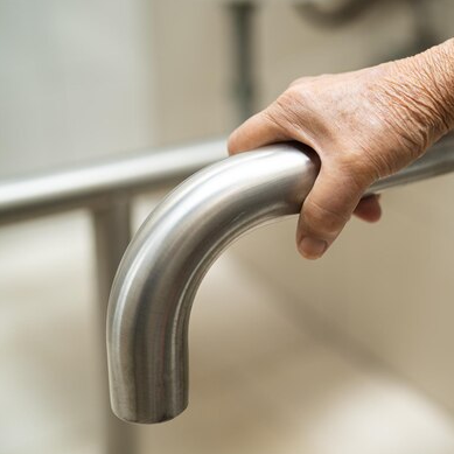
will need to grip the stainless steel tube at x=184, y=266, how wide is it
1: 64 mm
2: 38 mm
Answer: 2
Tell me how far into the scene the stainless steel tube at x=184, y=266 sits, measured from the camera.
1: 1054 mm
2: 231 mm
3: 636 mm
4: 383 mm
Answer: 3
